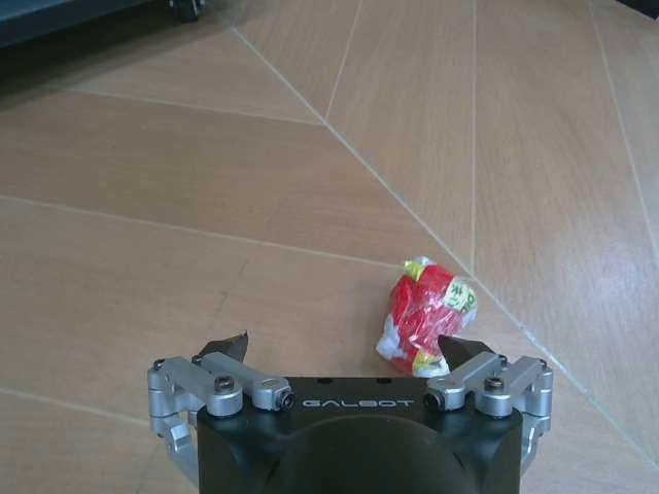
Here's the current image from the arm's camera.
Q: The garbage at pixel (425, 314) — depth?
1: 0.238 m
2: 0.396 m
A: 1
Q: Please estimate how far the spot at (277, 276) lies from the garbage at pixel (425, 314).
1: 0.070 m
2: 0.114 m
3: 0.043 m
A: 2
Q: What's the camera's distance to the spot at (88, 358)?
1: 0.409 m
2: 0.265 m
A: 2
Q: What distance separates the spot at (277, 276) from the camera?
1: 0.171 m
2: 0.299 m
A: 2
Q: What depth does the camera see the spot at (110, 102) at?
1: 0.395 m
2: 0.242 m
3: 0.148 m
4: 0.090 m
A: 1
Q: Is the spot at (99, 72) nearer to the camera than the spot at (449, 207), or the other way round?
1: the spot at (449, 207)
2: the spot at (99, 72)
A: 1
